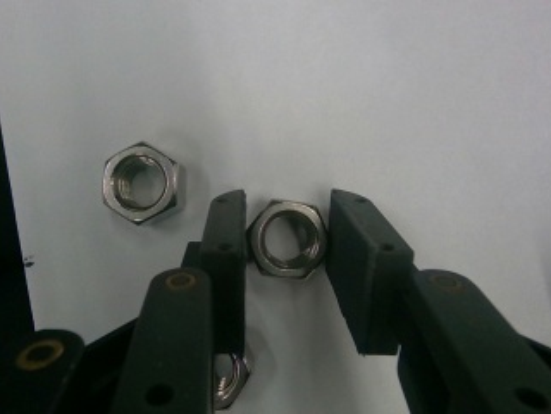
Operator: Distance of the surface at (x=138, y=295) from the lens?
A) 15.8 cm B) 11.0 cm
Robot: B)
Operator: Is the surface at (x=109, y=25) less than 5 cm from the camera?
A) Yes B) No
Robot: B)
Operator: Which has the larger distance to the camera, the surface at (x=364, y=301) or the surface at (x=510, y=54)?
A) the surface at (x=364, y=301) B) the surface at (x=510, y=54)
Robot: B)
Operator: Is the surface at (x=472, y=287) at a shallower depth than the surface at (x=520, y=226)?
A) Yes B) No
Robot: A)
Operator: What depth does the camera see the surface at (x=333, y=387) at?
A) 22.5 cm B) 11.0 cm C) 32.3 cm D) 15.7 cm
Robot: B)
